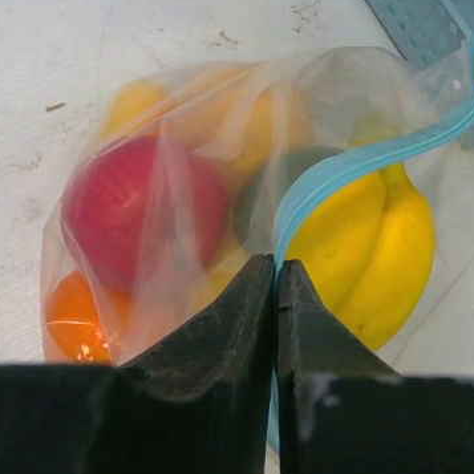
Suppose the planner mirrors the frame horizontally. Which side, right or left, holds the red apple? right
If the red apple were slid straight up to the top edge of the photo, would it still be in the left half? yes
